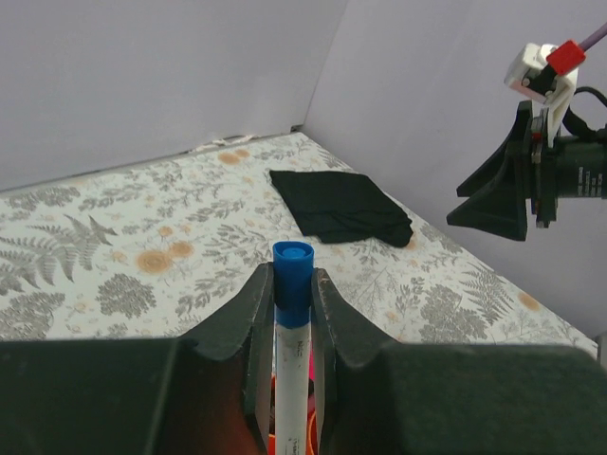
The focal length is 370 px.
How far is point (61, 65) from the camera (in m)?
0.445
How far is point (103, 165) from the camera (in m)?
0.576
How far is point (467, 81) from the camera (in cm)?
66.4
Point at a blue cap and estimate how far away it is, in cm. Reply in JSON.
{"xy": [294, 256], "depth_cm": 13.7}
